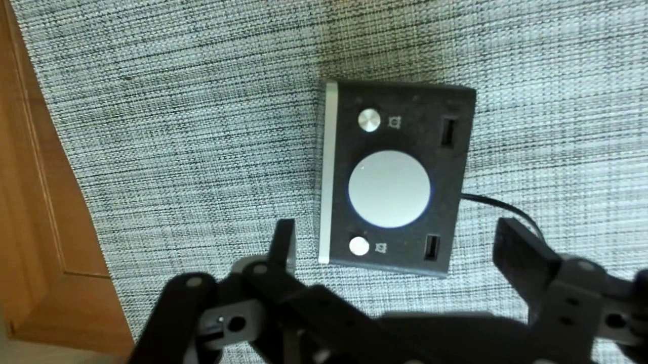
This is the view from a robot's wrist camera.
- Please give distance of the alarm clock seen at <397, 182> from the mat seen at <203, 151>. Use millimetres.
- Approximately 146 millimetres
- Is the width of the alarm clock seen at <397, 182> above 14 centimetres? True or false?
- False
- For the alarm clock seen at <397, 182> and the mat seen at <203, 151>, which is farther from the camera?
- The mat
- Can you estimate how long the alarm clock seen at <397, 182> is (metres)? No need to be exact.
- Approximately 0.09 metres
